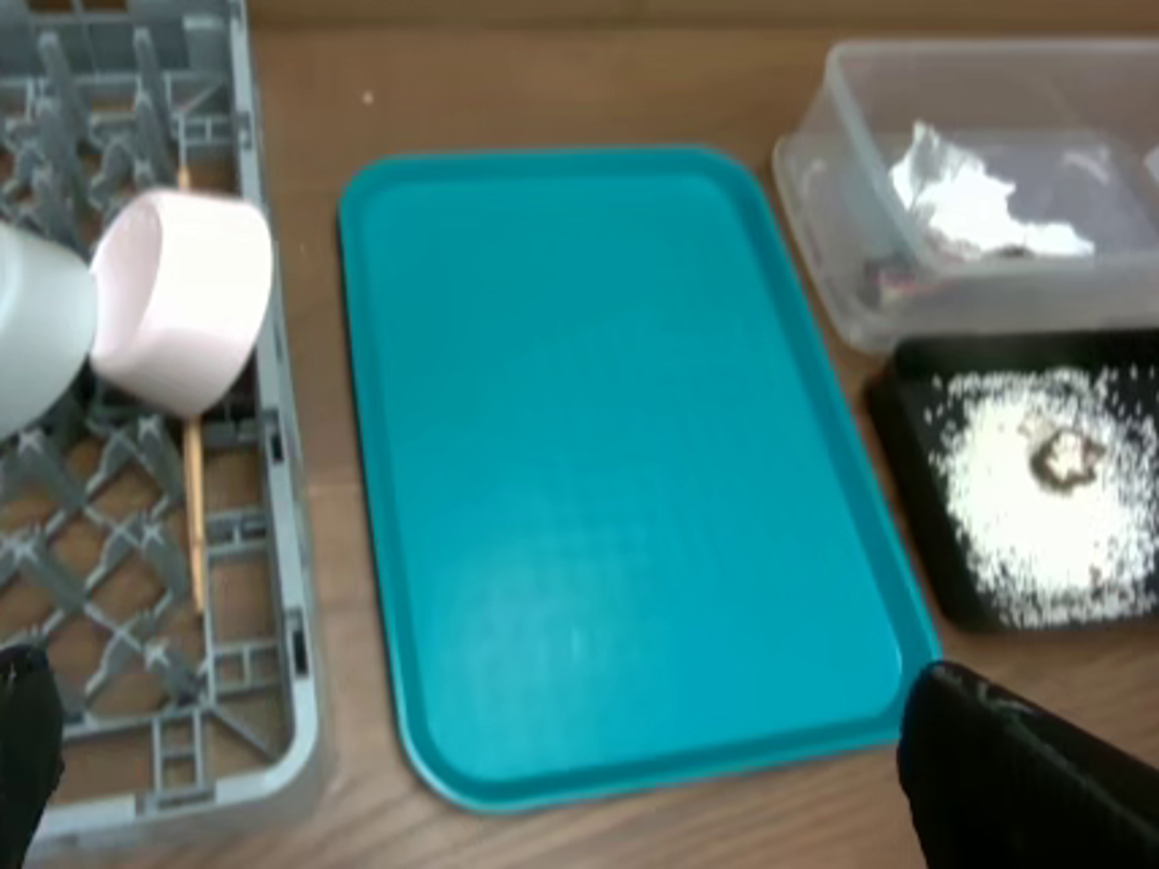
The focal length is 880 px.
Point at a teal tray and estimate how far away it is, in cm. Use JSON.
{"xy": [659, 626], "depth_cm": 48.5}
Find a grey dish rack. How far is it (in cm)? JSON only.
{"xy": [14, 87], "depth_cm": 57.6}
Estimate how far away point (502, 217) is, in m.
0.606
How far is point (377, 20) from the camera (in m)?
0.684
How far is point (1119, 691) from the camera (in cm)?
50.5
